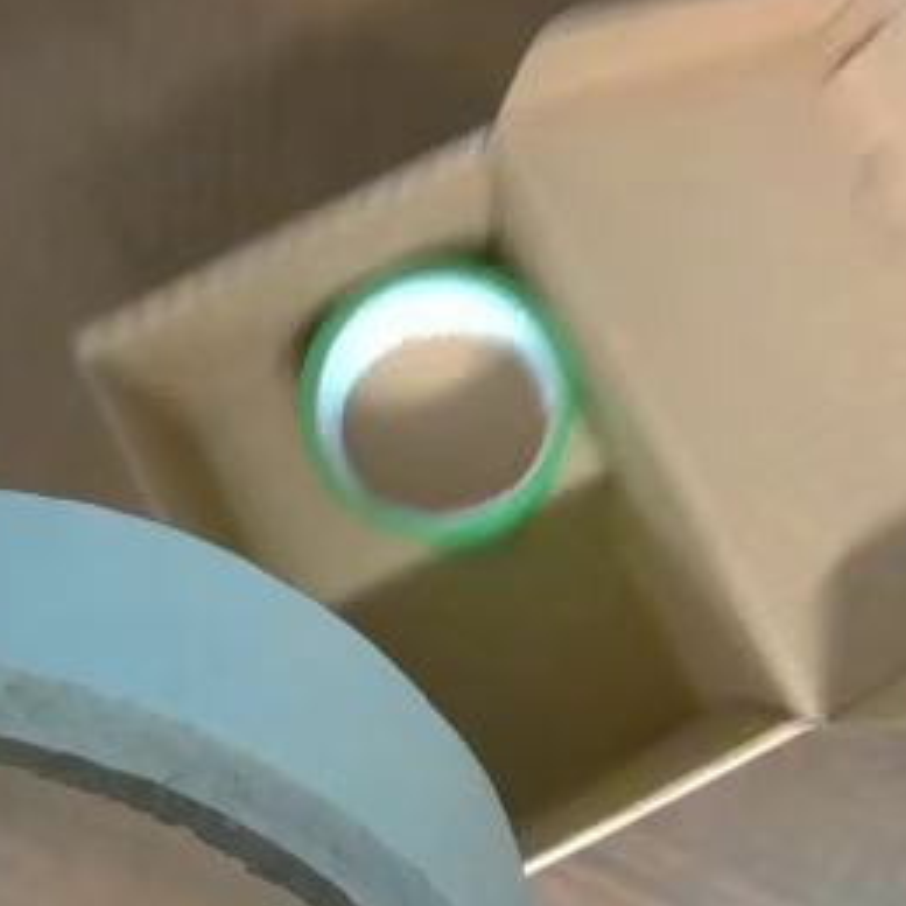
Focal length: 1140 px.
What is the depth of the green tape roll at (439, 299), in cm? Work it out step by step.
True size ≈ 9.7 cm
Edges: (439, 264), (439, 543)
Size in the image = 543 − 264 = 279 px
Depth = focal length × true size / size in the image = 1140 × 9.7 / 279 = 39.6 cm
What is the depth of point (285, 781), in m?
0.067
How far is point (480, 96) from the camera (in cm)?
43.3
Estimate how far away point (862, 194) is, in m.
0.367
